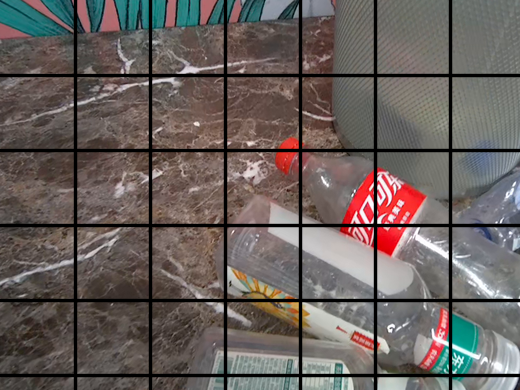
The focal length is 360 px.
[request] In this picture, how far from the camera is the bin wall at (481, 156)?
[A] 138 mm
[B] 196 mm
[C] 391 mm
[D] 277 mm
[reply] D
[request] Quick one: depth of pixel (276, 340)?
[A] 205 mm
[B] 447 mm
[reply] A
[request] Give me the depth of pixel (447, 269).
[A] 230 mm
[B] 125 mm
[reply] A
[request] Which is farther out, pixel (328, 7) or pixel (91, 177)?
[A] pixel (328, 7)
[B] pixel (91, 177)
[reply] A
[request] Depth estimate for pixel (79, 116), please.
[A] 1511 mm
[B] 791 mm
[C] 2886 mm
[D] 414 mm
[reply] D
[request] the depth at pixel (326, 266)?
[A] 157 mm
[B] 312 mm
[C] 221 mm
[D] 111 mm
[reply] C
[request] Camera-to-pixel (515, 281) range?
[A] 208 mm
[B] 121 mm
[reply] A
